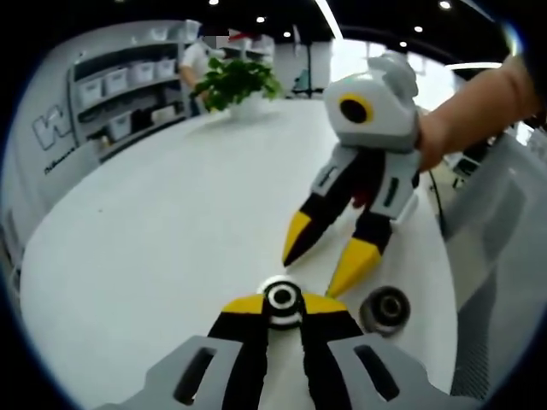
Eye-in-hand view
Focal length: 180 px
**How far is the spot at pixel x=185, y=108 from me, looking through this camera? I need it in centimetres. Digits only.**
176.1

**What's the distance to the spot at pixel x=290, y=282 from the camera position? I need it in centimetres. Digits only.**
13.3

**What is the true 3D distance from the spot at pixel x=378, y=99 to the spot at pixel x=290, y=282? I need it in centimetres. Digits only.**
15.0

